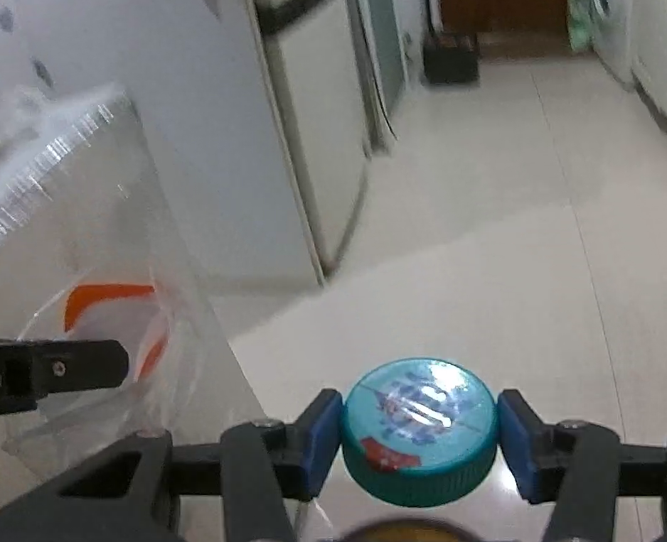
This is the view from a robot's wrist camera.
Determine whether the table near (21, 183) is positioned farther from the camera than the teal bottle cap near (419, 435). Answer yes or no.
yes

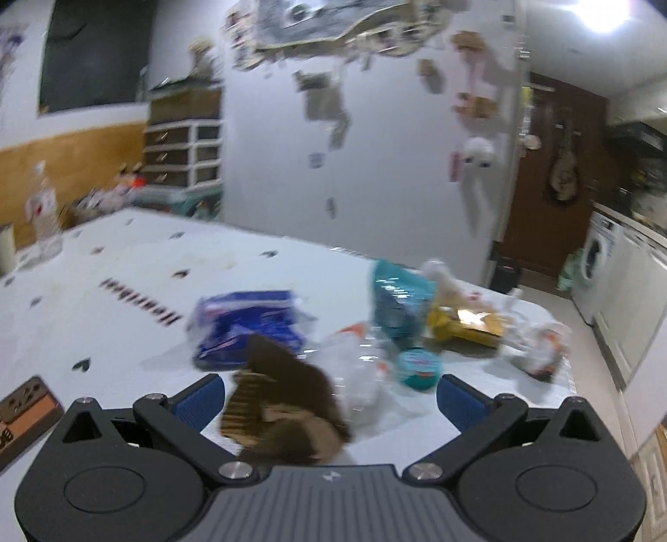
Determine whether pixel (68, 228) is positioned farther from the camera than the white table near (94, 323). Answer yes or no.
yes

